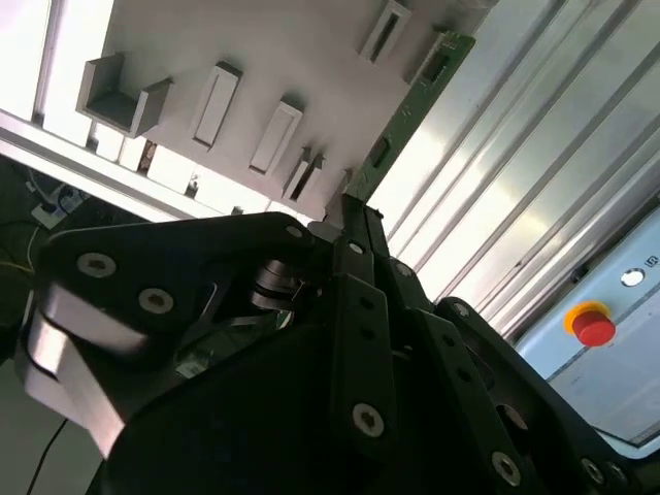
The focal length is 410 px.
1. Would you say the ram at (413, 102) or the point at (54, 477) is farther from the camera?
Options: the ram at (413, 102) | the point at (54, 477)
the point at (54, 477)
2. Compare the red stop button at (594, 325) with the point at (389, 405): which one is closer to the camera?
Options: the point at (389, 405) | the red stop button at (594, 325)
the point at (389, 405)
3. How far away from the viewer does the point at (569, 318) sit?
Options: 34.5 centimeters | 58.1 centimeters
34.5 centimeters
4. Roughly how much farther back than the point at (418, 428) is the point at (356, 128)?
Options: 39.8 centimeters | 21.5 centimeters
21.5 centimeters
